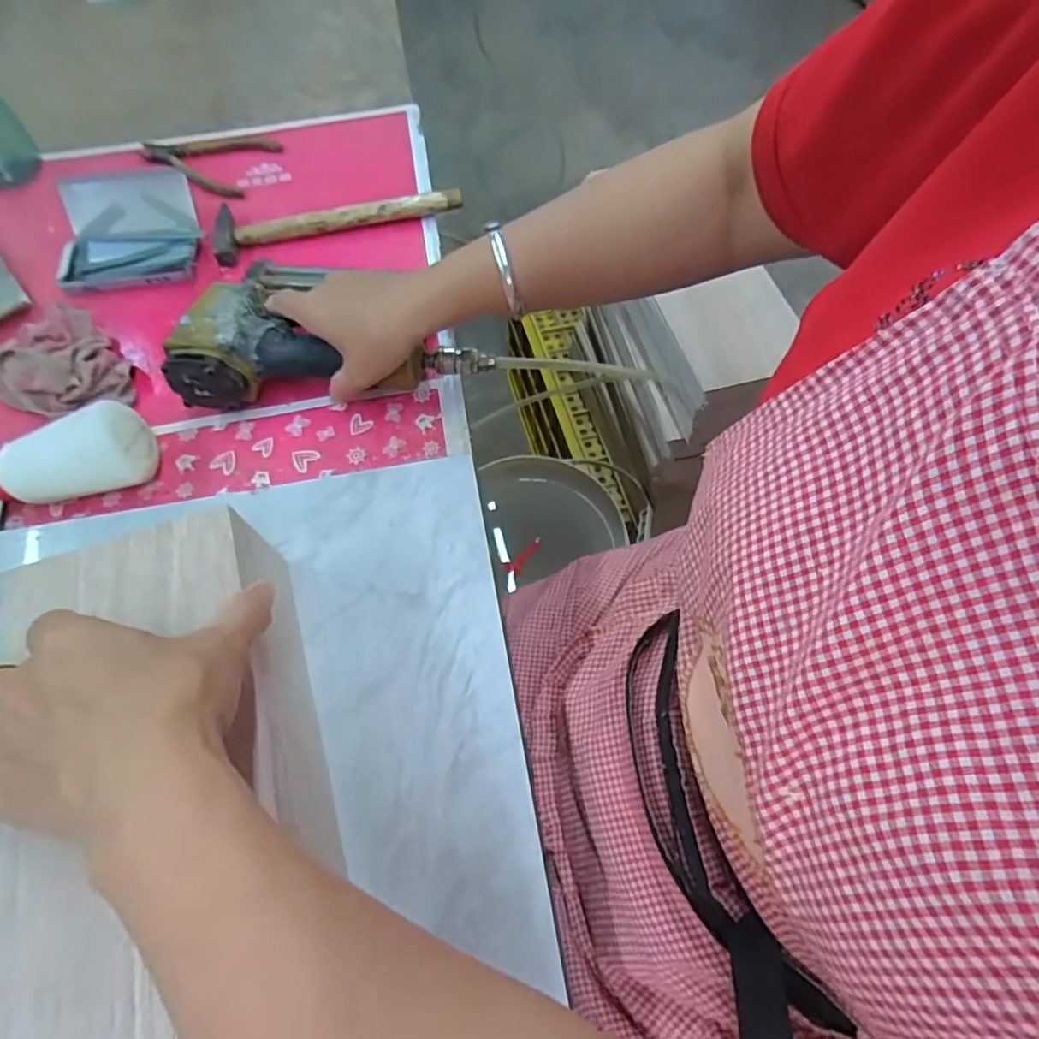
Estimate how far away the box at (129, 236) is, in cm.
57.1
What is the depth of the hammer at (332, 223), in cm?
58.2
